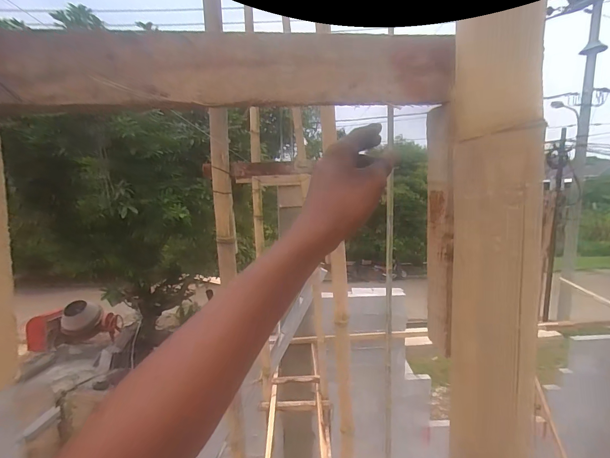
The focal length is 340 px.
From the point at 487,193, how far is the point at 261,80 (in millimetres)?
203

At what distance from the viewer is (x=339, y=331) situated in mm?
1619

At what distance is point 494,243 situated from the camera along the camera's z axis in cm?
26.0

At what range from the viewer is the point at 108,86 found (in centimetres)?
27.6

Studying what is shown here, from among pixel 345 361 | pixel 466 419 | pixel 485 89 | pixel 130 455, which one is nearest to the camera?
pixel 130 455

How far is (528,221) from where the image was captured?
0.253m

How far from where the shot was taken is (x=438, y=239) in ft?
1.076

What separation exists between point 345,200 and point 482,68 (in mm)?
144

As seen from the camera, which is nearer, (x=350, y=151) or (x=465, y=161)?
(x=465, y=161)

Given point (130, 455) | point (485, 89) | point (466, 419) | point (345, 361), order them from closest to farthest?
point (130, 455), point (485, 89), point (466, 419), point (345, 361)

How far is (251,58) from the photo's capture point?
285 mm

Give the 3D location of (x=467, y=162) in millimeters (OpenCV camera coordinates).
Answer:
(127, -52, 267)

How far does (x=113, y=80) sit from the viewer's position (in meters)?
0.275

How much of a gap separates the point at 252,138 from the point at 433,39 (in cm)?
253.5

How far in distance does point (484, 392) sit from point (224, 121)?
4.449 feet

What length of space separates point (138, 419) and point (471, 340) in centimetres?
25.0

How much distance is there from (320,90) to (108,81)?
170mm

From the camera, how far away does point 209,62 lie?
11.05 inches

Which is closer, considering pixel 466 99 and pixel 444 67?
pixel 466 99

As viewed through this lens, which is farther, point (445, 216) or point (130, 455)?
point (445, 216)

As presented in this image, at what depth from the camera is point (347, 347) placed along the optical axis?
1.631 m

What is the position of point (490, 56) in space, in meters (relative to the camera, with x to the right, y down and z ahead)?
(0.137, -0.127, 0.251)

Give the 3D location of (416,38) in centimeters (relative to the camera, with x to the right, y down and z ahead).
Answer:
(10.0, -16.9, 30.4)
